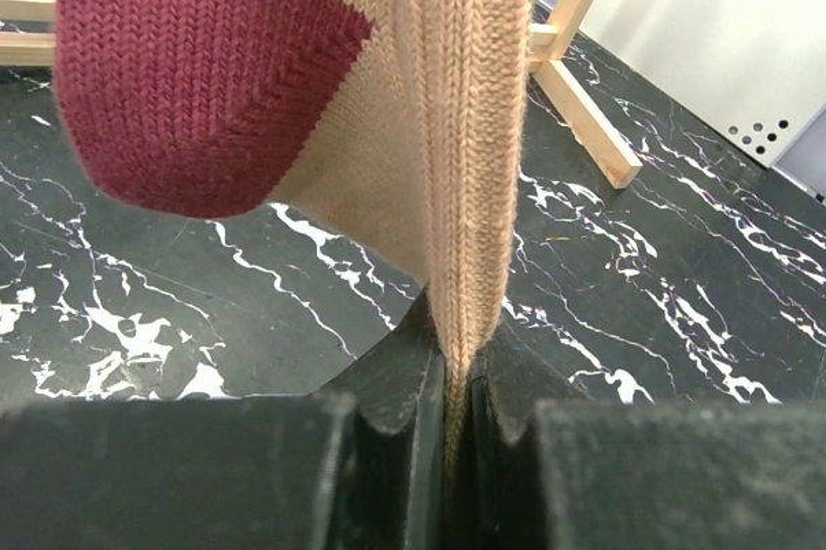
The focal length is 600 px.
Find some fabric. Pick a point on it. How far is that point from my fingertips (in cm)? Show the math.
Where the fingertips would meet: at (458, 297), depth ~ 14.9 cm
Fabric: at (291, 25), depth ~ 8.9 cm
Forward = object depth - fingertip depth = 8.9 - 14.9 = -6.0 cm
Right of the fingertips ~ -2.4 cm
Down from the fingertips ~ -4.8 cm
Straight-line distance = sqrt(forward**2 + right**2 + down**2) = sqrt((-6.0)**2 + (-2.4)**2 + (-4.8)**2) = 8.0 cm
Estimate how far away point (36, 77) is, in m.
0.317
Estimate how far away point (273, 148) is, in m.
0.101
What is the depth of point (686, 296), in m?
0.388
